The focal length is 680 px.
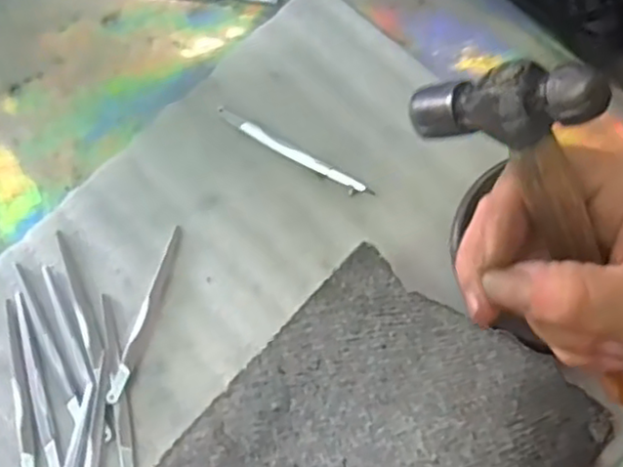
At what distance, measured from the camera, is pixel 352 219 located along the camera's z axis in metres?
0.394

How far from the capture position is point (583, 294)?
0.706 ft

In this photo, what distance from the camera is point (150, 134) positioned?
16.47 inches

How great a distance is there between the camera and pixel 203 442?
0.310 m

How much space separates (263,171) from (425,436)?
7.15 inches

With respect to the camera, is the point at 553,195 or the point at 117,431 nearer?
the point at 553,195

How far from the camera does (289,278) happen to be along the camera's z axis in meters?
0.389

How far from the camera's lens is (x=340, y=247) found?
1.282 ft

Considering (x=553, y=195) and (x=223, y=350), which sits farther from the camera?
(x=223, y=350)

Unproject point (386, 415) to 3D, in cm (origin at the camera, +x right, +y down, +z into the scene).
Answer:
(3.4, 8.4, 31.0)

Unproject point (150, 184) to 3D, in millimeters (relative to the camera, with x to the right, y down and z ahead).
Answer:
(-94, -29, 407)

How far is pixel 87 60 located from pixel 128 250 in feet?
0.439

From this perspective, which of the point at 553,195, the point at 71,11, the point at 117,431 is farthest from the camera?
the point at 71,11

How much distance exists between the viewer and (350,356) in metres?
0.318

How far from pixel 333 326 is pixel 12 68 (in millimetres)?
276

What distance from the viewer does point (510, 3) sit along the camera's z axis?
1.427ft

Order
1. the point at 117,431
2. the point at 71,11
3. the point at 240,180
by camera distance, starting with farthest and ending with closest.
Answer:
the point at 71,11
the point at 240,180
the point at 117,431

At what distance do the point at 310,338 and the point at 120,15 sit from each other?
0.845ft

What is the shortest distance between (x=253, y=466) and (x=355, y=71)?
9.47 inches

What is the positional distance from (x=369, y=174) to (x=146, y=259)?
0.137 metres

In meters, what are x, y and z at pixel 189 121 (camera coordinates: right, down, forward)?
(-0.073, -0.068, 0.419)

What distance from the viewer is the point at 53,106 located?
0.434 metres
